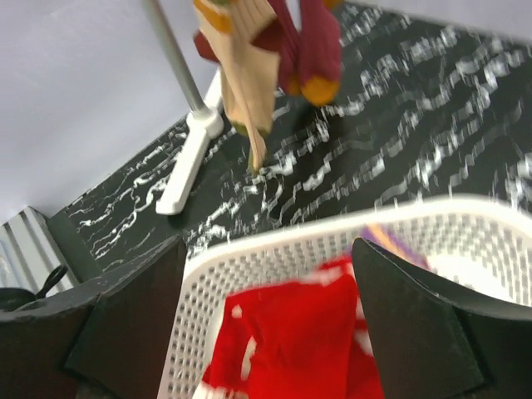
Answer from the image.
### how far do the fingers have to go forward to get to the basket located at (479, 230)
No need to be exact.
97 millimetres

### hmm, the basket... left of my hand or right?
Right

